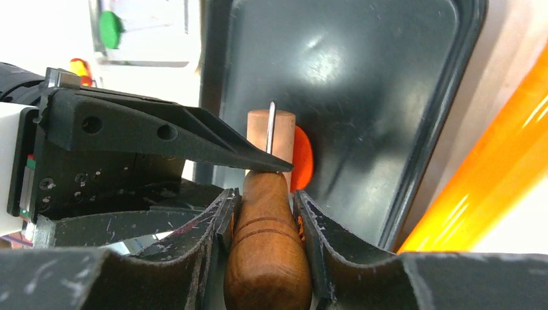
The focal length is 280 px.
Judging by eye, the point at <259, 202> is 132 millimetres from the camera.
From the viewpoint of this photo, the point at <454, 295> is 31 millimetres away.
The range from the camera to the point at <221, 288> is 97 millimetres.
Of the point at <256, 70> and the point at <263, 287>, the more distant from the viewpoint is the point at <256, 70>.
The photo places the point at <221, 33> at a depth of 297 millimetres.
